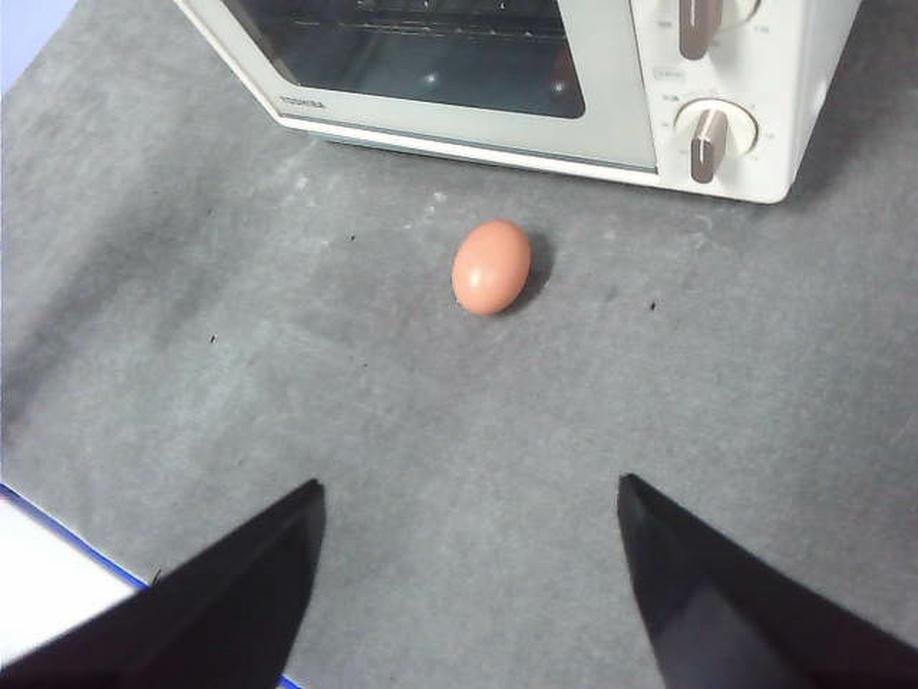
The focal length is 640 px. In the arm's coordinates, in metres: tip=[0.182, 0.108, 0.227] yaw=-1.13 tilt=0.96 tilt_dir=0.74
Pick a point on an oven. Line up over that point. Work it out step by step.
Oven: at (574, 73)
Spot straight below the gripper: (646, 627)
Offset right in the image ≈ 0.012 m (measured parallel to the ground, though from here the point appears left of the landing spot)
Offset up in the image ≈ 0.230 m
Image right, in the arm's axes = (cos(yaw), sin(yaw)) = (cos(-1.13), sin(-1.13)) = (0.427, -0.904)
Image up, in the arm's axes = (-sin(yaw), cos(yaw)) = (0.904, 0.427)
Move = offset right × image right + offset up × image up = 0.012 × (0.427, -0.904) + 0.230 × (0.904, 0.427) = (0.213, 0.087) m
New position = tip + move = (0.182, 0.108) + (0.213, 0.087) = (0.395, 0.195) m
Length of the move = √(0.213² + 0.087²) = 0.230 m
Lined up before the move (within 0.02 m)? 0.230 ≥ 0.02, so no
